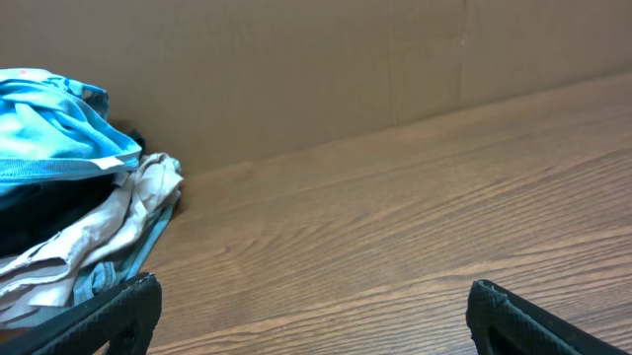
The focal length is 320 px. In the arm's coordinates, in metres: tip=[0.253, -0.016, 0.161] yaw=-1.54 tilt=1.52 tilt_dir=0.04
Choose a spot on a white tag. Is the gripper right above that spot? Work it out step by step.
White tag: pixel (109, 162)
Where the gripper would land: below the picture
Gap right in the picture ≈ -0.248 m
Gap up in the picture ≈ 0.257 m
Picture right, in the arm's axes = (cos(yaw), sin(yaw)) = (cos(-1.54), sin(-1.54)) = (0.031, -1.000)
Picture up, in the arm's axes = (-sin(yaw), cos(yaw)) = (1.000, 0.031)
Move = gap right × picture right + gap up × picture up = -0.248 × (0.031, -1.000) + 0.257 × (1.000, 0.031) = (0.249, 0.256) m
New position = tip + move = (0.253, -0.016) + (0.249, 0.256) = (0.502, 0.240) m
Distance to move = √(0.249² + 0.256²) = 0.357 m
Lined up (within 0.02 m)? 0.357 ≥ 0.02, so no
